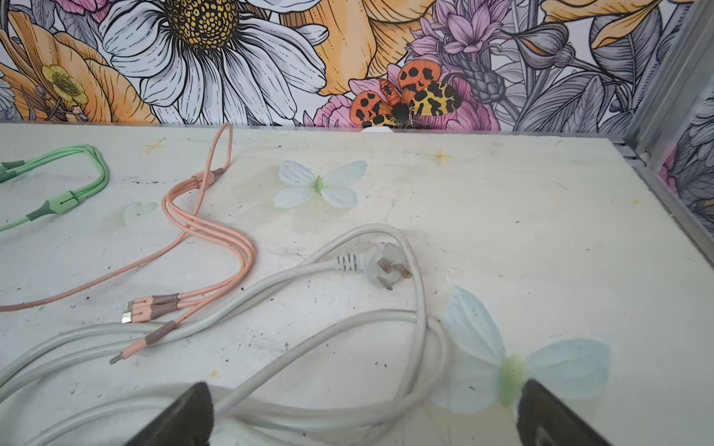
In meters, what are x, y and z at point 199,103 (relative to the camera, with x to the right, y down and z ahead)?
(-0.241, -0.172, 0.481)

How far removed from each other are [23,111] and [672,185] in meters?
0.99

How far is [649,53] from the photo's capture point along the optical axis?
0.35 meters

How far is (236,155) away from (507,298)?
33.8cm

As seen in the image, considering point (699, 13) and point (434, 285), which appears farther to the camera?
point (699, 13)

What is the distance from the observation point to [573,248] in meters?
0.25

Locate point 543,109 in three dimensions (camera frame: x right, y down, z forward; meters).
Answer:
(0.249, -0.141, 0.403)

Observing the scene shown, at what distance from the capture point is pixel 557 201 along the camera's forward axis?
0.30 meters

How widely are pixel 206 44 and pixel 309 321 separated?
39.0 cm

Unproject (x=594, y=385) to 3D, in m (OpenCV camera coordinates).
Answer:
(0.143, 0.091, 0.181)

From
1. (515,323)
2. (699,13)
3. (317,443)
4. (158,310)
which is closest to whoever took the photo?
(317,443)

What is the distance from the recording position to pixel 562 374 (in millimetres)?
187

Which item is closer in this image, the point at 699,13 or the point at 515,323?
the point at 515,323

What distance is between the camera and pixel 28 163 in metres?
0.41

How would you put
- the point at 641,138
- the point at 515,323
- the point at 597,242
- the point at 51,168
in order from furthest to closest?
the point at 51,168 > the point at 641,138 > the point at 597,242 > the point at 515,323

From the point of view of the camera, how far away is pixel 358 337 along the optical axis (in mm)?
213

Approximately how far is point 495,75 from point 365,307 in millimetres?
329

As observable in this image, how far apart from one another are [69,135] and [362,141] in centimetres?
43.6

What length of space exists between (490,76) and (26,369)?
50.7 cm

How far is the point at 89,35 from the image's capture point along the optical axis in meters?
0.44

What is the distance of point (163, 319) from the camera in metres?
0.24

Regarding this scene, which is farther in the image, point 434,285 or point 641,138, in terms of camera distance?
point 641,138

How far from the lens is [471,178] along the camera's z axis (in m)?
0.33
